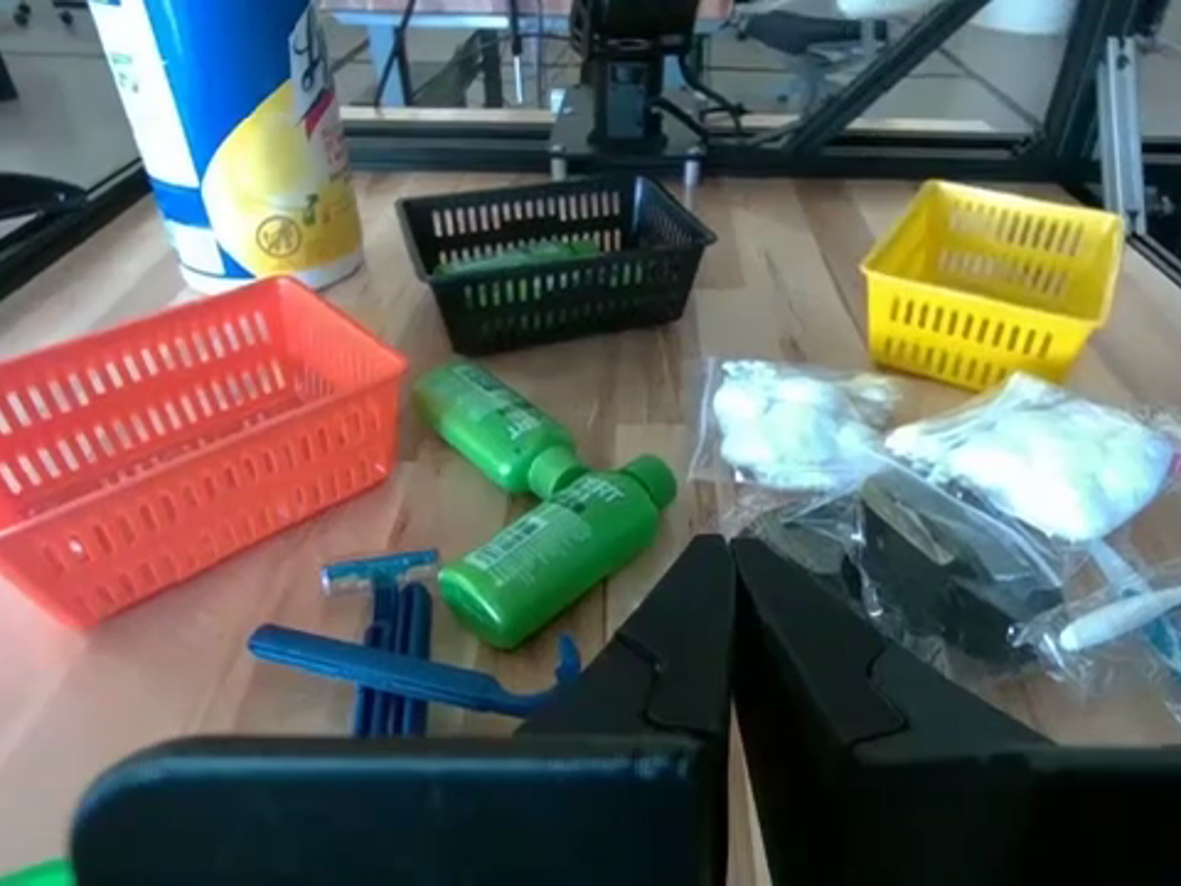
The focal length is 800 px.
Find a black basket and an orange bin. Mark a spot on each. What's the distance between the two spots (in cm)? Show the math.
Black basket: pixel (613, 291), depth ≈ 43.3 cm
Orange bin: pixel (121, 454), depth ≈ 34.7 cm
Offset across the image ≈ 22.9 cm
Depth offset = 43.3 - 34.7 = 8.6 cm
Total distance = √(offset across the image² + depth offset²) = √(22.9² + 8.6²) = 24.5 cm
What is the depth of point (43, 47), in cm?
446.1
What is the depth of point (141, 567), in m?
0.281
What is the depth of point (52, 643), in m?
0.273
